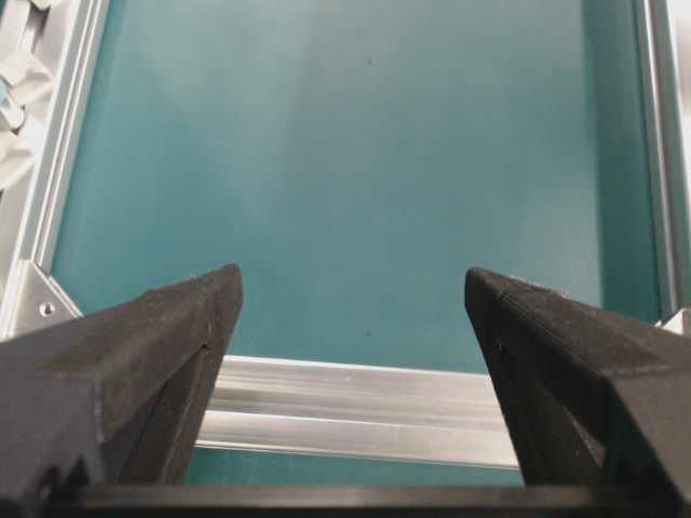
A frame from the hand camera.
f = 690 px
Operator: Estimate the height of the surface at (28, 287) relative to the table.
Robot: 2.0 centimetres
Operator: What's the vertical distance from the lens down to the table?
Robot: 25.9 centimetres
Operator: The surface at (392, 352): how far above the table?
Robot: 0.0 centimetres
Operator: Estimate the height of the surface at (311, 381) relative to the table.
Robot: 2.8 centimetres
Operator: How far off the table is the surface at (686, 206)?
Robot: 1.9 centimetres
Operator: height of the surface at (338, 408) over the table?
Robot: 2.5 centimetres
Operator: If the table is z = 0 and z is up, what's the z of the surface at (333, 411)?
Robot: 2.4 centimetres
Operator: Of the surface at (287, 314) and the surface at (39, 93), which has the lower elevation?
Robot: the surface at (287, 314)
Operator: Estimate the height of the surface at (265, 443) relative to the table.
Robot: 2.8 centimetres
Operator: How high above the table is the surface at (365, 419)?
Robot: 2.4 centimetres
